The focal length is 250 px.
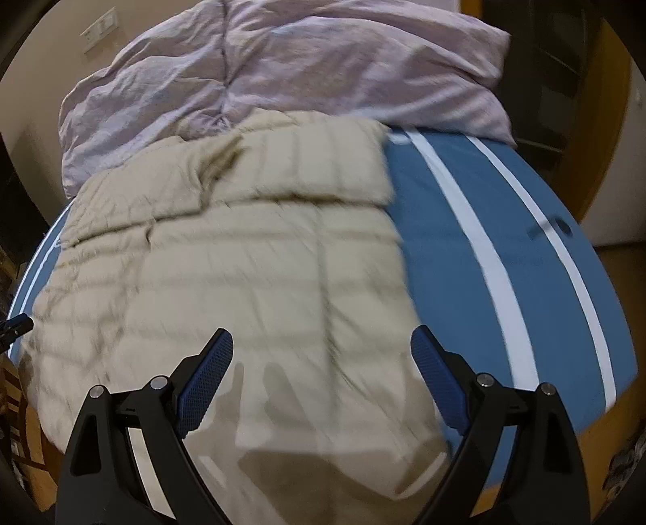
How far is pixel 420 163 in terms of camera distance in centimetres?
32.1

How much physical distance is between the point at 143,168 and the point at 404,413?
42.3cm

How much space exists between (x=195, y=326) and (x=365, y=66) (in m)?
0.450

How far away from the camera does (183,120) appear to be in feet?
1.338

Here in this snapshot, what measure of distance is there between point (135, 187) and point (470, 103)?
0.596 metres

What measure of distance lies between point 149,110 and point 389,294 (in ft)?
2.004

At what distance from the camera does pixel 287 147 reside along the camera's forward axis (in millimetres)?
300

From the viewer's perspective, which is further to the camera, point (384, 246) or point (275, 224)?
point (275, 224)

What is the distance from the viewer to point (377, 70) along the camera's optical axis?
1.053 ft

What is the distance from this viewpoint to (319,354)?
147 millimetres

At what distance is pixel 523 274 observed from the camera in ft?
0.633

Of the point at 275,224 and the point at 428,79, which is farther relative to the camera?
the point at 428,79

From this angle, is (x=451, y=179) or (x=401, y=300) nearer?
(x=401, y=300)

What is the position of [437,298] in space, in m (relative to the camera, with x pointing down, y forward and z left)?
(0.030, 0.191, -0.099)

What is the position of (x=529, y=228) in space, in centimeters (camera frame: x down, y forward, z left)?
(-4.4, 23.0, -26.6)

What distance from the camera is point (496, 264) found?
0.204 meters

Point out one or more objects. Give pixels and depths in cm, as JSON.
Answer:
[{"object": "coat", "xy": [250, 259], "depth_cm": 19.8}]

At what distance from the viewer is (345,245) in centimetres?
19.7
